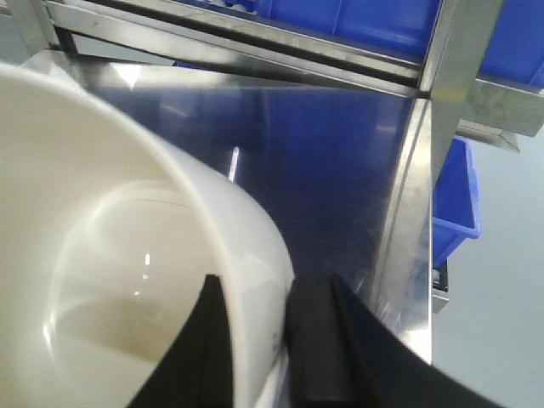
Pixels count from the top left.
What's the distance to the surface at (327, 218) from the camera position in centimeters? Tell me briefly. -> 40.0 centimetres, roughly.
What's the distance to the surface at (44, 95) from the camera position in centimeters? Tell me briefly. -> 11.4 centimetres, roughly.
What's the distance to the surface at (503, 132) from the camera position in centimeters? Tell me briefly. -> 63.4 centimetres, roughly.
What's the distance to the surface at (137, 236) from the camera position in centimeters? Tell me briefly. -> 16.6 centimetres, roughly.
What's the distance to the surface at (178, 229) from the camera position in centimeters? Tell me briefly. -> 16.5 centimetres, roughly.
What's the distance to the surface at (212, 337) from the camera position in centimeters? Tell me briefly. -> 8.2 centimetres, roughly.
